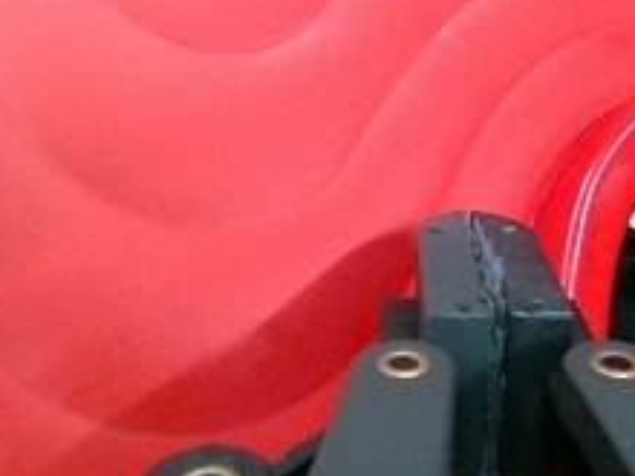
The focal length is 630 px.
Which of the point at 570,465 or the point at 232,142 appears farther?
the point at 232,142

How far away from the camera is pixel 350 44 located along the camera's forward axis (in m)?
0.127

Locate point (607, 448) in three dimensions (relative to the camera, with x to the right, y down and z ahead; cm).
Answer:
(2.8, 2.1, 5.7)

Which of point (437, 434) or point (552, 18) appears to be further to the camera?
point (552, 18)

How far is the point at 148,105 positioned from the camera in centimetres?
11.5

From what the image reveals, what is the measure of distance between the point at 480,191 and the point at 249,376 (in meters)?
0.059

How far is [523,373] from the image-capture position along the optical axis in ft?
0.260

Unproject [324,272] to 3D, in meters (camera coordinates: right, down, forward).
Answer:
(0.002, 0.007, 0.122)

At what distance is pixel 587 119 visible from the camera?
0.133 m

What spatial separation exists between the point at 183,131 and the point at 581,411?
0.273 feet

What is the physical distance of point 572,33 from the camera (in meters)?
0.140

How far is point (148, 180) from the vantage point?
11.6 cm

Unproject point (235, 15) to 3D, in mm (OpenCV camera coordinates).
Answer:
(-15, -41, 120)

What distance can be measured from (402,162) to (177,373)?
0.194 feet

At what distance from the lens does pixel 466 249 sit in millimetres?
96

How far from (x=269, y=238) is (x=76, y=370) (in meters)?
0.040

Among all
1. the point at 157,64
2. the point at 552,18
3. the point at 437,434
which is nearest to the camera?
the point at 437,434

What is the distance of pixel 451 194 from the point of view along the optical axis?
128mm

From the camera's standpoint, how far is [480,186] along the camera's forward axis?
0.422ft

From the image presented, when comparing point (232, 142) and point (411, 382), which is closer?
point (411, 382)

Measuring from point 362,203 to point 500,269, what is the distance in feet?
0.142

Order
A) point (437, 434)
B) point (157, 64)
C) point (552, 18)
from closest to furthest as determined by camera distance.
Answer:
1. point (437, 434)
2. point (157, 64)
3. point (552, 18)
